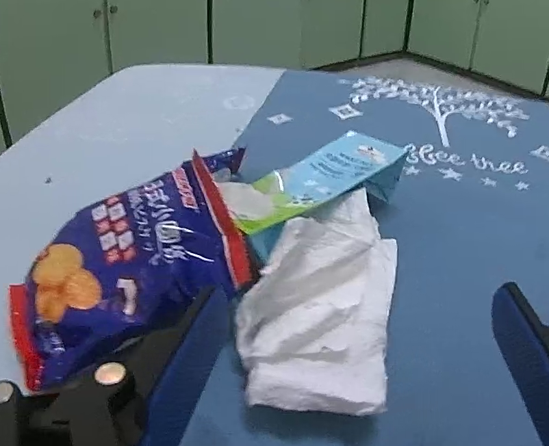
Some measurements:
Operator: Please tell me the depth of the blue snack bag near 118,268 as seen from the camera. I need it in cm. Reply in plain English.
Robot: The blue snack bag near 118,268 appears at a camera distance of 18.5 cm.
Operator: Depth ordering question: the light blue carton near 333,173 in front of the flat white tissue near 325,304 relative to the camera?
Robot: No.
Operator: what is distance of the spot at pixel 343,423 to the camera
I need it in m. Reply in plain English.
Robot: The spot at pixel 343,423 is at a depth of 0.146 m.
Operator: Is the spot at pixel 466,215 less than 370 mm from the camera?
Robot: Yes.
